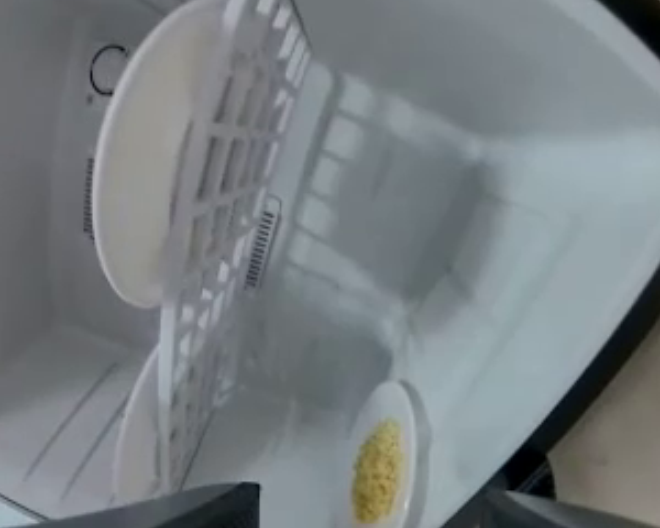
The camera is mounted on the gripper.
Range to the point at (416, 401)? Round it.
Approx. 23 cm.
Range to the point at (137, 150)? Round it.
Approx. 11 cm.
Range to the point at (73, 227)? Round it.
Approx. 32 cm.
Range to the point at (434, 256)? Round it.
Approx. 30 cm.
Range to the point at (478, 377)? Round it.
Approx. 17 cm.
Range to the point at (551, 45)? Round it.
Approx. 9 cm.
